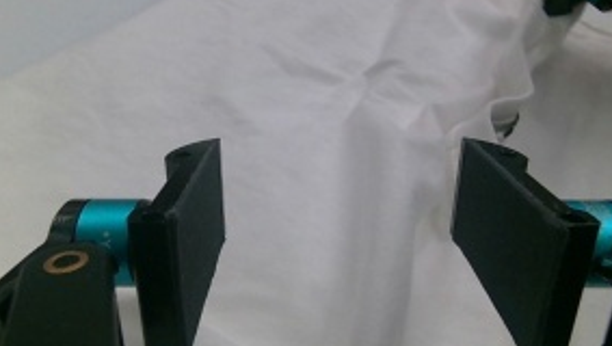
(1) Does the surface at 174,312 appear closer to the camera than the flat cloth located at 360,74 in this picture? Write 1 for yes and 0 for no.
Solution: 1
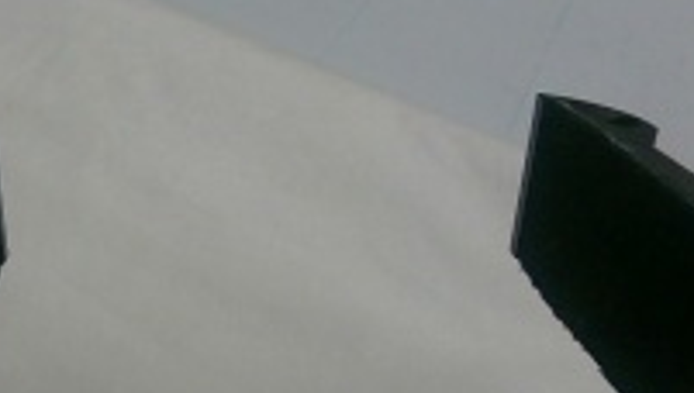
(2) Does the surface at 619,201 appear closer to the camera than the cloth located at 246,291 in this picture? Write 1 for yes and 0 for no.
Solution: 1
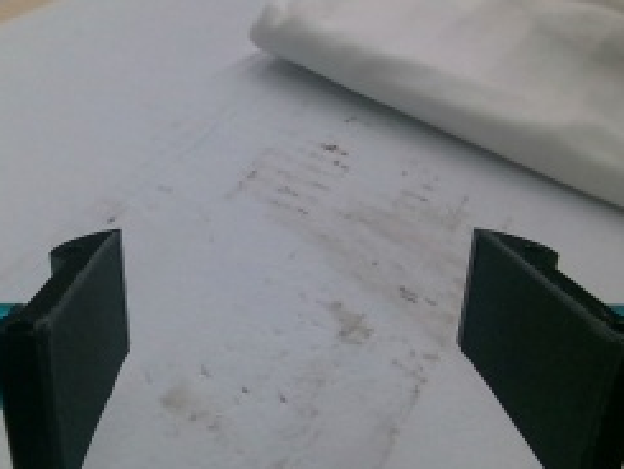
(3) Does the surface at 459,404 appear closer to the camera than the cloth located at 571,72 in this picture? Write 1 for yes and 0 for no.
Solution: 1
